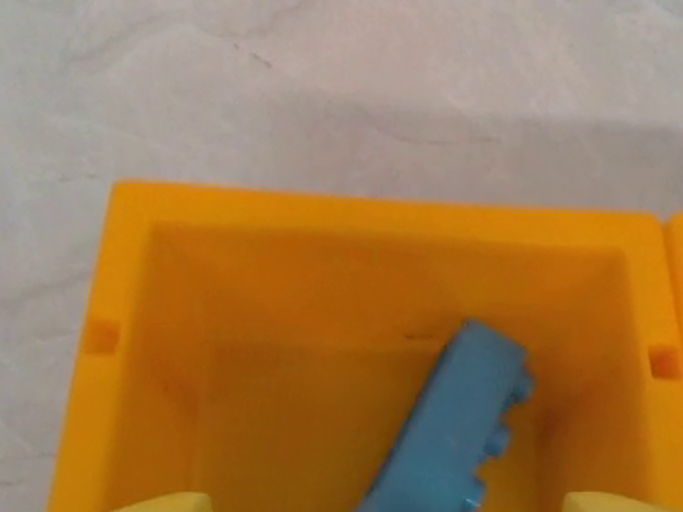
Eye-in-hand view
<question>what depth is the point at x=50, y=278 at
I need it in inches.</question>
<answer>9.0 in</answer>
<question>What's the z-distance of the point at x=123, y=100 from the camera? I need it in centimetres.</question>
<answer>25.7 cm</answer>
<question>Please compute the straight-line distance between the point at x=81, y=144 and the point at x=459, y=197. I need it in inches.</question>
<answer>5.1 in</answer>
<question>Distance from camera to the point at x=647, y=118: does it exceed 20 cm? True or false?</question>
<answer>true</answer>
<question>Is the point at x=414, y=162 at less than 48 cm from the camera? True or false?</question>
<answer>true</answer>
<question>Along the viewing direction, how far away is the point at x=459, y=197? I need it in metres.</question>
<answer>0.244 m</answer>
